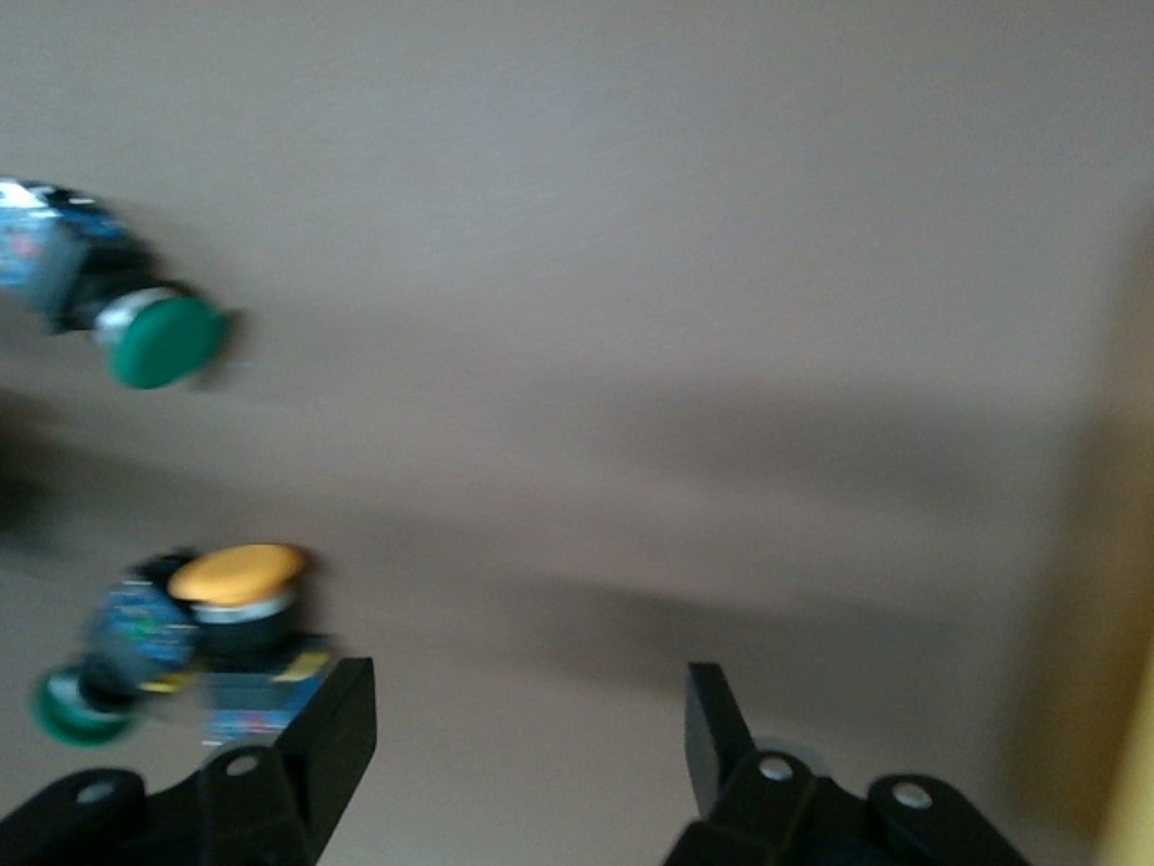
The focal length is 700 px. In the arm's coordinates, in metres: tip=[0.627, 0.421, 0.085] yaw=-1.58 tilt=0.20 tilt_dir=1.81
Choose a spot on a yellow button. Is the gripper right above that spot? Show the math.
Yellow button: at (235, 576)
Spot straight below the gripper: (595, 562)
Error right in the picture ≈ -0.124 m
Error up in the picture ≈ -0.001 m
Picture right, in the arm's axes = (cos(yaw), sin(yaw)) = (cos(-1.58), sin(-1.58)) = (-0.009, -1.000)
Picture up, in the arm's axes = (-sin(yaw), cos(yaw)) = (1.000, -0.009)
Move = error right · picture right + error up · picture up = -0.124 · (-0.009, -1.000) + (-0.001) · (1.000, -0.009) = (0.000, 0.124) m
Goal = tip + move = (0.627, 0.421) + (0.000, 0.124) = (0.627, 0.545) m
Length of the move = √(0.000² + 0.124²) = 0.124 m
Lined up (within 0.02 m)? 0.124 ≥ 0.02, so no
